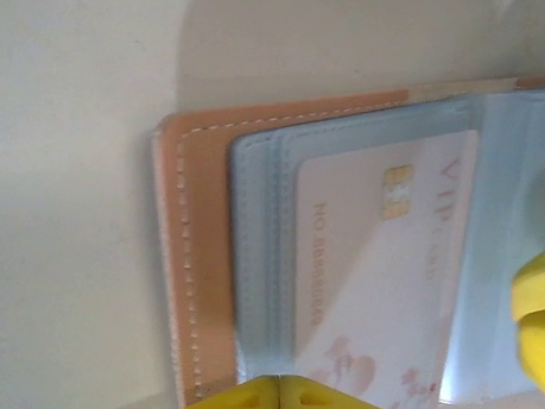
ok so the spot at (430, 362) and the spot at (170, 381), which one is further away from the camera in this shot the spot at (430, 362)
ok so the spot at (249, 322) and the spot at (6, 266), which one is further away from the camera in this shot the spot at (249, 322)
ok so the spot at (448, 29) and the spot at (221, 45), which one is further away from the camera in this shot the spot at (448, 29)
ok so the card holder at pixel (184, 263) and the spot at (457, 401), which one is further away from the camera in this shot the spot at (457, 401)
what is distance between the spot at (448, 29) and the card holder at pixel (184, 263)
Roughly is fine. roughly 81mm
Using depth, how far is the spot at (249, 322) from the spot at (221, 45)? Roughly is fine. roughly 53mm
